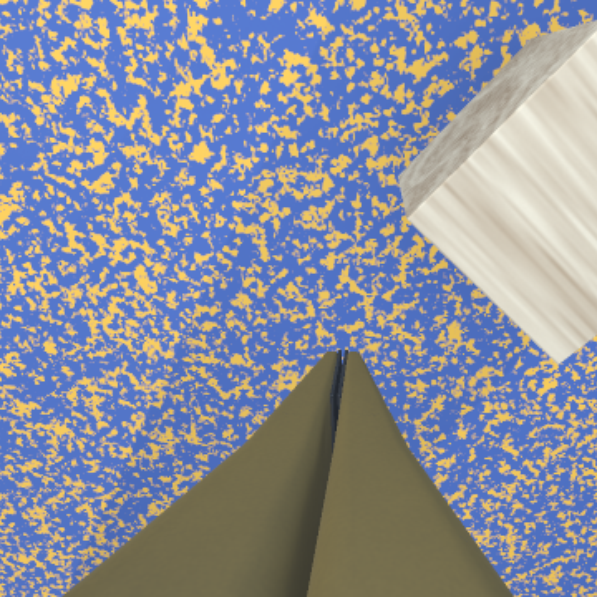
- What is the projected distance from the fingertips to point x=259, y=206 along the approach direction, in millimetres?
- 47 millimetres
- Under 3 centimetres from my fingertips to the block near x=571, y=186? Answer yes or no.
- no
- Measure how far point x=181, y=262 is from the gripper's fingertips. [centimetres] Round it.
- 8 centimetres
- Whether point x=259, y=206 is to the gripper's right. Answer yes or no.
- no
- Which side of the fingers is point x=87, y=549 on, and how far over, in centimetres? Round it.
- 12 centimetres to the left
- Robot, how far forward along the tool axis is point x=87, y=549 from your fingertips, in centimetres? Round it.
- 5 centimetres
